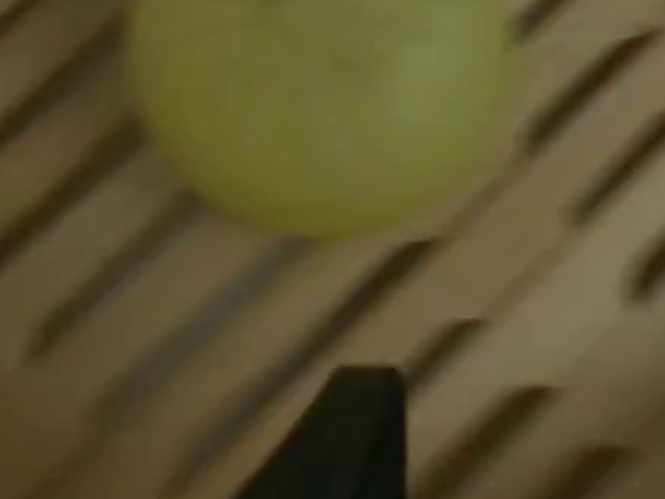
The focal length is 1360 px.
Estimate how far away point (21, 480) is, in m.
0.20
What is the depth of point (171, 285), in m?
0.21
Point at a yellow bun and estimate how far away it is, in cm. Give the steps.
Location: (321, 45)
Opposite edges: (128, 91), (510, 11)
Apparent size = √((510 − 128)² + (91 − 11)²) = 390 px
Actual size ≈ 5.9 cm
Depth = focal length × actual size / apparent size = 1360 × 5.9 / 390 = 20.6 cm
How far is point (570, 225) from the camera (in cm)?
22.3
